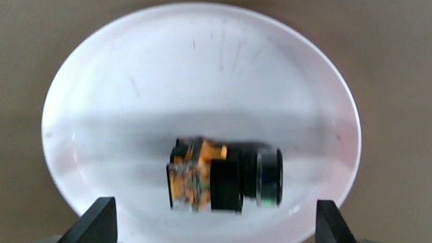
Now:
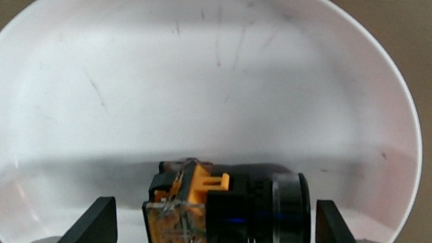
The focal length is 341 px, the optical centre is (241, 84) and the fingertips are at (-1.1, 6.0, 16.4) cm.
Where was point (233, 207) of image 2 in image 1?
[229, 171]
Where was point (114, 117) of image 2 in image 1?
[145, 104]
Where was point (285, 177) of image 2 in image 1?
[266, 151]
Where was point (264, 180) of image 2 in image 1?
[251, 152]
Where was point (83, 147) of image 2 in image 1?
[122, 125]
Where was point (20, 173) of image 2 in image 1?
[75, 143]
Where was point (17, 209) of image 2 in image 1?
[72, 169]
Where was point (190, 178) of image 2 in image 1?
[198, 150]
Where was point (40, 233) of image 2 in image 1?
[87, 190]
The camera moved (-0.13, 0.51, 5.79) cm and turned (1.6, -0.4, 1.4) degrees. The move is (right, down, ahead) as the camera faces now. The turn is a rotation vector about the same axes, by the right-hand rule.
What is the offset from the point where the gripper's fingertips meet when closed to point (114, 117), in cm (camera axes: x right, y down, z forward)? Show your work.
In image 1: (145, 104)
Lens distortion: small
Without the rotation = (145, 104) rotated by (-1.6, 0.4, -1.4) degrees = (148, 116)
Parallax in x = 148 - 114 = 34 px
Pixels from centre = 148 - 241 = -93 px
Depth = (focal length · move right - pixels from centre · move ahead) / parallax = (341 · (-0.13) - (-93) · 5.79) / 34 = (-44.33 - (-538.47)) / 34 = 494.14 / 34 = 14.5 cm
Right of the camera = (x - centre x) · depth / focal length = (114 - 241) · 14.5 / 341 = -5.4 cm
Down from the camera = (y - centre y) · depth / focal length = (117 - 84) · 14.5 / 341 = 1.4 cm
Offset = (right, down, depth) - fingertips = (-5.4, 1.4, 14.5) - (-1.1, 6.0, 16.4) = (-4.3, -4.6, -1.9) cm
Between the fingers? no
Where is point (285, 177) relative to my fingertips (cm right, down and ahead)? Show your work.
In image 1: (266, 151)
Lens distortion: small
Without the rotation = (266, 151) rotated by (-1.6, 0.4, -1.4) degrees = (270, 160)
Parallax in y = 160 - 177 = -17 px
Pixels from centre = 160 - 84 = 76 px
Depth = (focal length · move down - pixels from centre · move ahead) / parallax = (341 · 0.51 - 76 · 5.79) / (-17) = (173.91 - 440.04) / (-17) = -266.13 / (-17) = 15.7 cm
Right of the camera = (x - centre x) · depth / focal length = (285 - 241) · 15.7 / 341 = 2.0 cm
Down from the camera = (y - centre y) · depth / focal length = (177 - 84) · 15.7 / 341 = 4.3 cm
Offset = (right, down, depth) - fingertips = (2.0, 4.3, 15.7) - (-1.1, 6.0, 16.4) = (3.1, -1.7, -0.7) cm
Between the fingers? maybe
